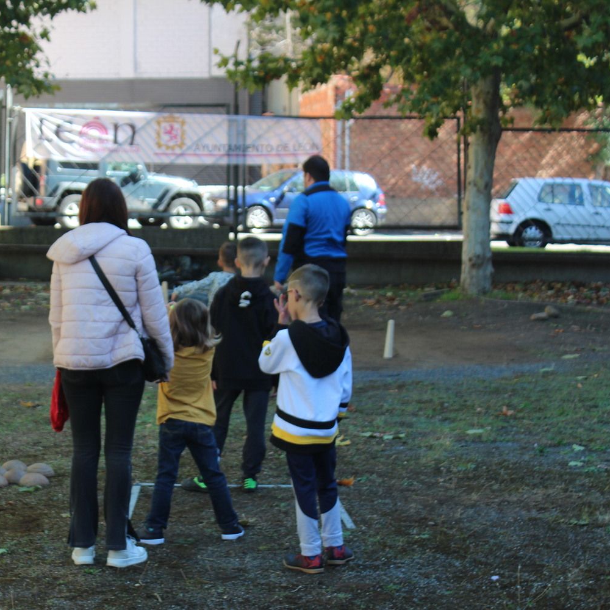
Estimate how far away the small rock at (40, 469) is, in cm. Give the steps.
Opposite edges: (27, 467), (55, 474)
Actual span ≈ 16.9 cm
Span in pixels = √((55 - 27)² + (474 - 467)²) = 29 px
Focal length ≈ 960 px
Distance = focal length × actual span / span in pixels = 960 × 16.9 / 29 = 559.4 cm
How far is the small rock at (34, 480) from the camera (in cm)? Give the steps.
Opposite edges: (19, 481), (49, 481)
Actual span ≈ 17.2 cm
Span in pixels = 49 - 19 = 30 px
Distance = focal length × actual span / span in pixels = 960 × 17.2 / 30 = 550.4 cm
